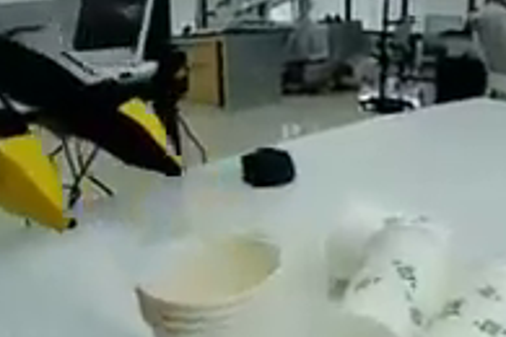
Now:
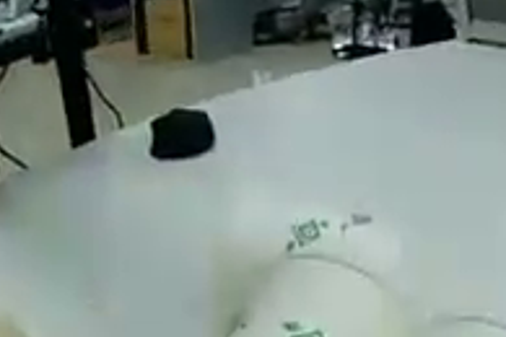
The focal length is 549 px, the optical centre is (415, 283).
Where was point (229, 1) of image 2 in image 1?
[260, 51]
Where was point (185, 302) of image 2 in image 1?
[298, 275]
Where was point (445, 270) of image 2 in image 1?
[476, 262]
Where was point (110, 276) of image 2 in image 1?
hidden
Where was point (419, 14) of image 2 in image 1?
[443, 68]
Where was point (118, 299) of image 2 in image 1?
hidden
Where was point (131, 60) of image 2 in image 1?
hidden
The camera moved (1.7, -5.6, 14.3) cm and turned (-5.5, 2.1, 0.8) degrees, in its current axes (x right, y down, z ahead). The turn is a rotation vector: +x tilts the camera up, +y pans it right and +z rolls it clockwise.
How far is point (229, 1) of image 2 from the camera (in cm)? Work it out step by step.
Match in image 1: (260, 51)
Lens distortion: too large to triangulate
Depth ≈ 426.8 cm
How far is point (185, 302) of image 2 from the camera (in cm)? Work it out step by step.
Match in image 1: (298, 275)
Lens distortion: too large to triangulate
Depth ≈ 28.7 cm
